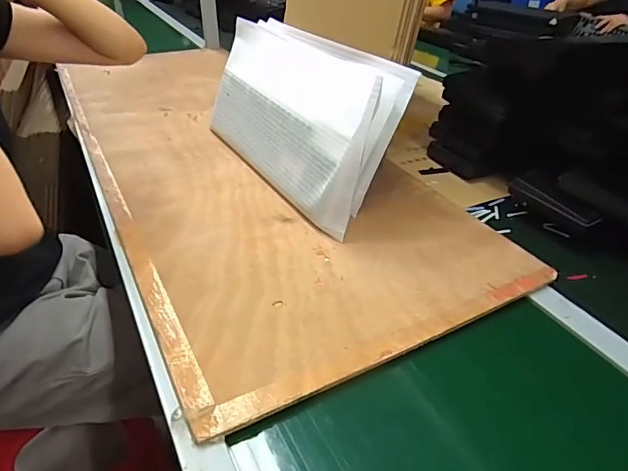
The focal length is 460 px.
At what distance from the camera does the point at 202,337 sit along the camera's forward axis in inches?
19.82

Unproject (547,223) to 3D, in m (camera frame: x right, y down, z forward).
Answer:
(0.375, -0.019, 0.733)

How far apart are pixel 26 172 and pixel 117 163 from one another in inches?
28.37

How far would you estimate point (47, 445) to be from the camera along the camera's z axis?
1.23m

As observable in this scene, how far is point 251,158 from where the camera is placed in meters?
0.84

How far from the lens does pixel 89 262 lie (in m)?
0.82

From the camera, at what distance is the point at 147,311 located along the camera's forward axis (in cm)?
54.4

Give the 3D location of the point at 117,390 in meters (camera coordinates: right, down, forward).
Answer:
(-0.334, 0.264, 0.797)

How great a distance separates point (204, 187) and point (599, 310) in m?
0.63

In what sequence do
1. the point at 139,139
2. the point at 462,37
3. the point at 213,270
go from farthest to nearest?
1. the point at 462,37
2. the point at 139,139
3. the point at 213,270

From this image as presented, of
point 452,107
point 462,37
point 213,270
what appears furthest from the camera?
point 462,37

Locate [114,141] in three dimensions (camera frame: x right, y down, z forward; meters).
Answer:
(-0.399, -0.187, 0.939)

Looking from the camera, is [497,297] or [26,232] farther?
[497,297]

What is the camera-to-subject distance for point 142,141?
94.4 centimetres

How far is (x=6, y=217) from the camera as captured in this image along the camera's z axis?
411 mm

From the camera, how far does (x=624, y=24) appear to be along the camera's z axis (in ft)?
6.77

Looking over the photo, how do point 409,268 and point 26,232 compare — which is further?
point 409,268

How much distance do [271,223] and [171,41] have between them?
6.841 feet

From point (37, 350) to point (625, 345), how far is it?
775 millimetres

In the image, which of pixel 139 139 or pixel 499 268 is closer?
pixel 499 268

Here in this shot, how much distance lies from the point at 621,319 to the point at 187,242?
61.7cm

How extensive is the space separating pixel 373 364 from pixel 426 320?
9.6cm

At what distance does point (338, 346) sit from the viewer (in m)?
0.50
